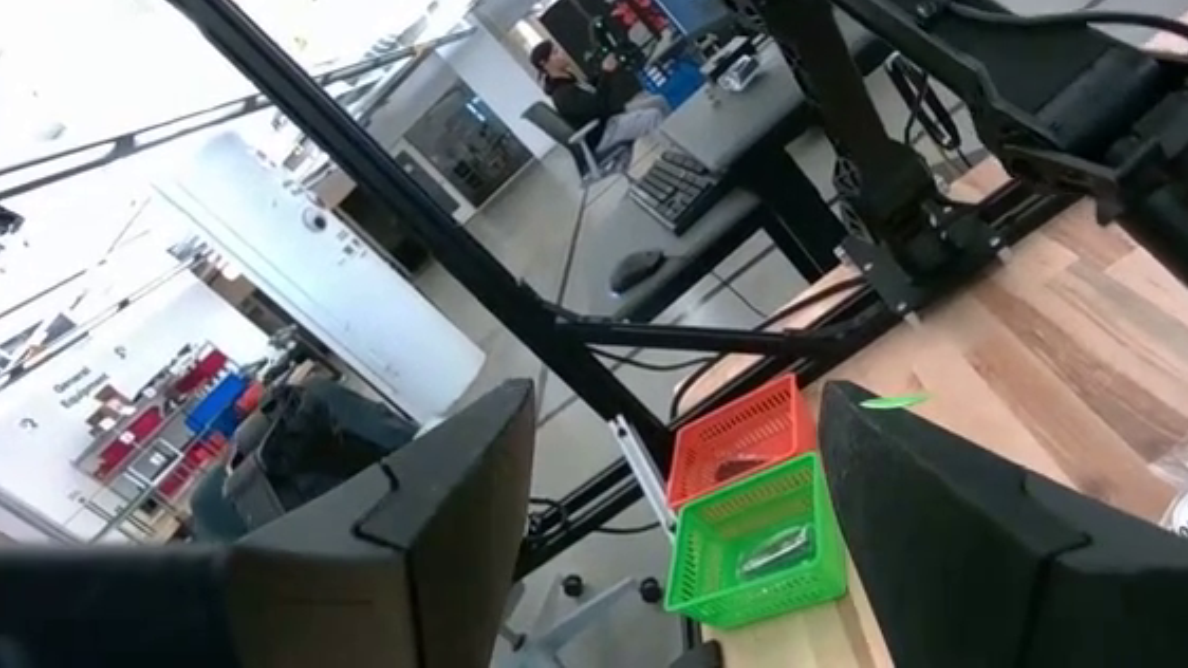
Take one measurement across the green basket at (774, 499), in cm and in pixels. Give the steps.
Real size ≈ 11.5 cm
Opposite edges: (730, 486), (766, 616)
Size in pixels = √((766 - 730)² + (616 - 486)²) = 135 px
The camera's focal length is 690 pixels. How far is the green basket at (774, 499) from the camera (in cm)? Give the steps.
Depth = focal length · real size / size in pixels = 690 · 11.5 / 135 = 58.8 cm
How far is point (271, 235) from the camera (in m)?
4.220
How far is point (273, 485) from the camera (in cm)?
174.0
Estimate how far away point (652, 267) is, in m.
1.169
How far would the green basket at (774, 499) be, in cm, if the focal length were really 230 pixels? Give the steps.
Depth = focal length · real size / size in pixels = 230 · 11.5 / 135 = 19.6 cm
